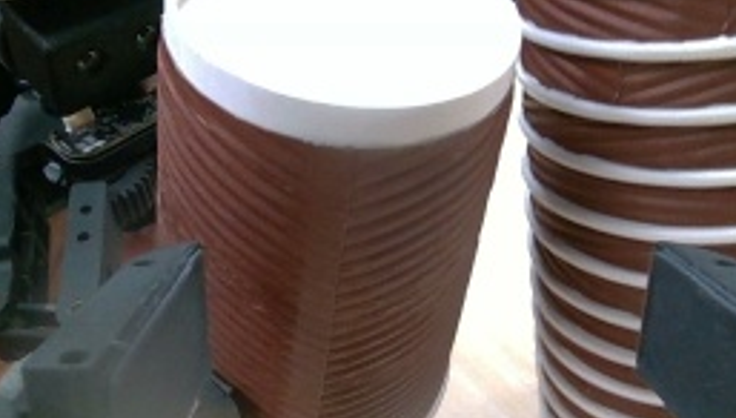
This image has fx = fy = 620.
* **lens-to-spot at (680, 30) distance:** 12 centimetres.
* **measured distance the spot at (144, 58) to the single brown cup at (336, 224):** 12 centimetres.
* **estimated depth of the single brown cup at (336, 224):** 10 centimetres.
